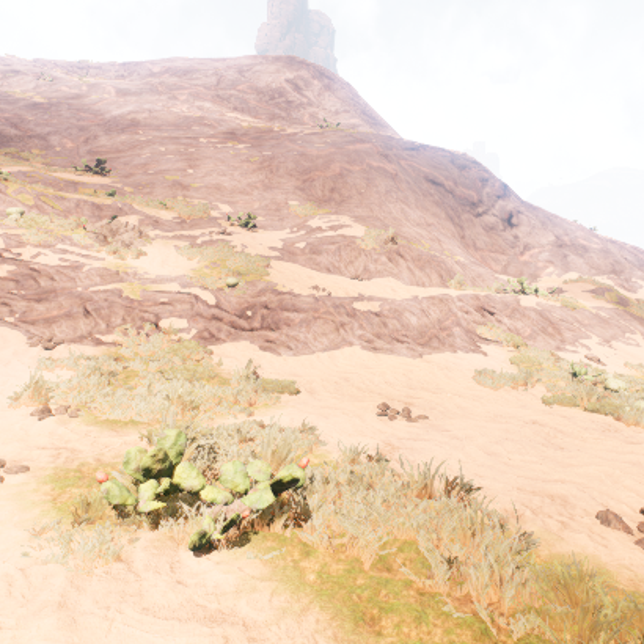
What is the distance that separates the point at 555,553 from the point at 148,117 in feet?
88.0

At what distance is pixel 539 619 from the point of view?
1.93 metres

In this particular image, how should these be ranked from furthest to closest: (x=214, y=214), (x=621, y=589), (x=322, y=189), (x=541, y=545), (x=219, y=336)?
(x=322, y=189) > (x=214, y=214) > (x=219, y=336) > (x=541, y=545) > (x=621, y=589)

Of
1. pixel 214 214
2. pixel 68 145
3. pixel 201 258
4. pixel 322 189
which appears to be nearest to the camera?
pixel 201 258

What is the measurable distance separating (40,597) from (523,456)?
3.61 m

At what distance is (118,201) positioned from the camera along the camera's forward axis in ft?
45.1

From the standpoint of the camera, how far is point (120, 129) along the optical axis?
23330 mm

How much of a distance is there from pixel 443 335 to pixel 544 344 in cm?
266

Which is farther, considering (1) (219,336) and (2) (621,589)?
(1) (219,336)

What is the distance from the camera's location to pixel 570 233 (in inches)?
982

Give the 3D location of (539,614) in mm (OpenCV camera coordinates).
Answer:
(925, 1223, 2129)

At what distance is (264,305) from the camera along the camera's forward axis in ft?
31.5

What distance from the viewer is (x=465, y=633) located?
6.74 feet

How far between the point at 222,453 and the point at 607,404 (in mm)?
5483

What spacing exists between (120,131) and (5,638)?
24.5m

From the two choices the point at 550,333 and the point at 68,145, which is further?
the point at 68,145

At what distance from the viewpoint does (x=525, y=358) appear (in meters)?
9.72

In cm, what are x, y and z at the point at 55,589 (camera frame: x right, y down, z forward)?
(-110, 111, 241)

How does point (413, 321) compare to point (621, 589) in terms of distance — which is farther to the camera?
point (413, 321)

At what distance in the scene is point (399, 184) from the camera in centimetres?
2050

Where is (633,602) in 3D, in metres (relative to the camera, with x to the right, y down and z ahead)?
(1.35, 1.21, 2.13)

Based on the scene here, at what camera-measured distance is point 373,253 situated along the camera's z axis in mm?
13823

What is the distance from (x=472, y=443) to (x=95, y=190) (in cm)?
1365
